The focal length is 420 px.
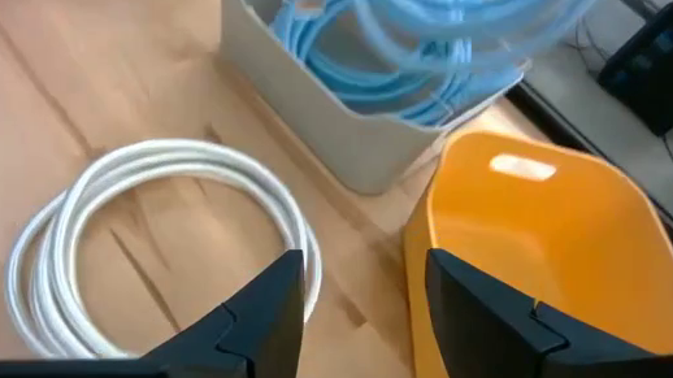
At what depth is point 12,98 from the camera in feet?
0.82

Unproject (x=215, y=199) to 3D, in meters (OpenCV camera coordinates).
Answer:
(-0.074, 0.006, 0.257)

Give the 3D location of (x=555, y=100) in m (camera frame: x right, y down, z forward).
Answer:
(1.074, -0.432, 2.088)

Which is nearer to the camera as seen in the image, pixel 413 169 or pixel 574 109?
pixel 413 169

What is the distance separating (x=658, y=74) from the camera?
2.10 metres

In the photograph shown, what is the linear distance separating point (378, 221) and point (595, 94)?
239.8cm

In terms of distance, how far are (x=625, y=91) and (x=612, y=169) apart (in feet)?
7.90

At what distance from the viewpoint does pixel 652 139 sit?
215.5 centimetres

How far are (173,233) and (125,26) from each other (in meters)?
0.17

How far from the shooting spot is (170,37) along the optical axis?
0.32m

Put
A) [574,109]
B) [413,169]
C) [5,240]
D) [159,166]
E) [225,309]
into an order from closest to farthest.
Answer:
[225,309]
[5,240]
[159,166]
[413,169]
[574,109]

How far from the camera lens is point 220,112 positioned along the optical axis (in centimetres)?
29.5

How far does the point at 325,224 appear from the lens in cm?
27.4

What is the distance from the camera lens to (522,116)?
42.5 centimetres

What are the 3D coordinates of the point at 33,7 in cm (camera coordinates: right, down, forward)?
(-20.9, -12.5, 29.1)

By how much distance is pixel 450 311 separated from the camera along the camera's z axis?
97 mm

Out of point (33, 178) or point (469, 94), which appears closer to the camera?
point (33, 178)

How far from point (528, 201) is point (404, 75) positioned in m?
0.12

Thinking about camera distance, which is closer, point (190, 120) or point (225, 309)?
point (225, 309)

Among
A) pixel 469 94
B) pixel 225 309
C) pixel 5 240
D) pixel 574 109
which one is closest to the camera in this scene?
pixel 225 309

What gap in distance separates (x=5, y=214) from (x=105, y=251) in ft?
0.17

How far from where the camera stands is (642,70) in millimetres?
2136

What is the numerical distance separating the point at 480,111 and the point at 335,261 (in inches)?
5.24
